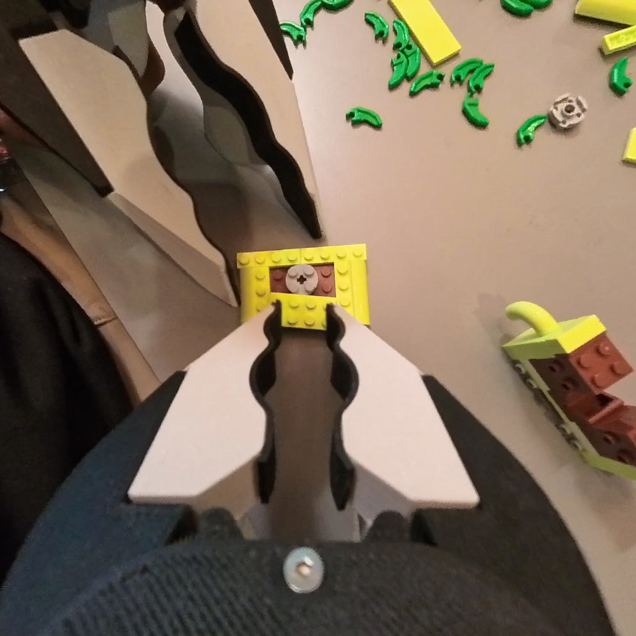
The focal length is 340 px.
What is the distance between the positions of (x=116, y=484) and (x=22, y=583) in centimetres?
1.8

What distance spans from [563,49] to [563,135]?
0.156 feet

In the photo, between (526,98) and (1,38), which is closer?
(1,38)

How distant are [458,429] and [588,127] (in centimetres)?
19.1

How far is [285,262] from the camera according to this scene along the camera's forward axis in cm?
16.9

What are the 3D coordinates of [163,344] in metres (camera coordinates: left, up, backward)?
(0.080, -0.015, -0.171)

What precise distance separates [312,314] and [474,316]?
79mm

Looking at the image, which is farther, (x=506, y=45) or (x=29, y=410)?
(x=506, y=45)

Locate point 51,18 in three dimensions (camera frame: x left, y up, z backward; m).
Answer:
(0.082, 0.091, -0.106)

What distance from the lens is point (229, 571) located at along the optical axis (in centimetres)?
4.7

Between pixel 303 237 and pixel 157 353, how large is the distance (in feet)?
0.32

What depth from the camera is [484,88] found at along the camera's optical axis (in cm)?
18.8

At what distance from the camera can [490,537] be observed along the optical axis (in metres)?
0.06

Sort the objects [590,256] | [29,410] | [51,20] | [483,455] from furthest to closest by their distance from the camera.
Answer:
1. [590,256]
2. [29,410]
3. [51,20]
4. [483,455]

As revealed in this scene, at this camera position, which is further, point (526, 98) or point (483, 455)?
point (526, 98)

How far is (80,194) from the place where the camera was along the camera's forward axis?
18.6cm

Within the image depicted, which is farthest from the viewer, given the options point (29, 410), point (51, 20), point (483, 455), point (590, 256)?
point (590, 256)

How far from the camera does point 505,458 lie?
0.07m

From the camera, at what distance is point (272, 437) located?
74mm

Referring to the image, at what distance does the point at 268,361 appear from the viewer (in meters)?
0.10

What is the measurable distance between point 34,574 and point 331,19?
25.7cm

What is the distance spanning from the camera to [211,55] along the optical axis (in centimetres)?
12.2

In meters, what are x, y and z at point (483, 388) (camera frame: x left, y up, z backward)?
(-0.079, -0.034, -0.163)
